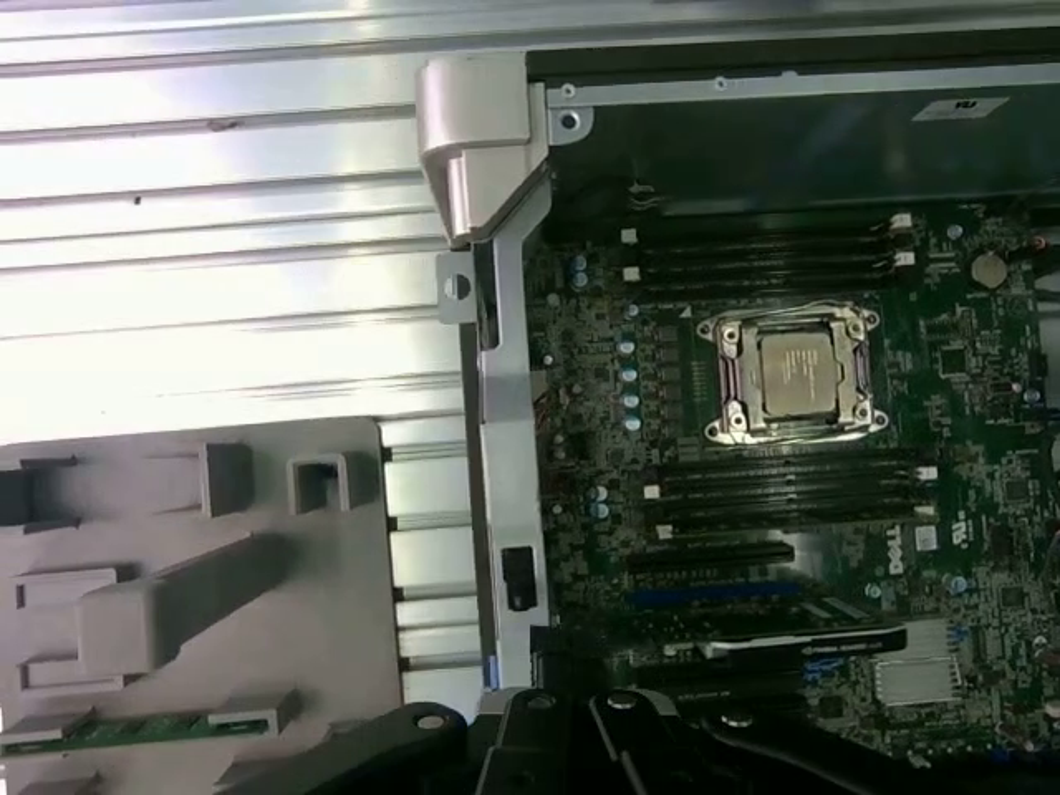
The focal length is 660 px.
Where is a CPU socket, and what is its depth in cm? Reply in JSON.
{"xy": [797, 388], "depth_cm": 35.2}
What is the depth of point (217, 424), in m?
0.371
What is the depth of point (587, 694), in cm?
12.5
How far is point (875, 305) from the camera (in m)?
0.362
